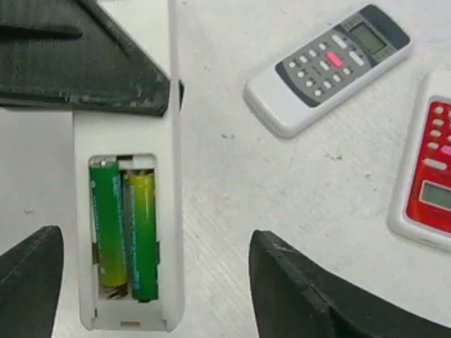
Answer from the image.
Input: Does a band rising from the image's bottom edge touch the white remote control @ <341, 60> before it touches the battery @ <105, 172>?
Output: No
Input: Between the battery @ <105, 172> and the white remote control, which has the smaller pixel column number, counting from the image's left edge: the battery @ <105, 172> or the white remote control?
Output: The battery
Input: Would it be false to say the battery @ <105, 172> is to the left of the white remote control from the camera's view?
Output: No
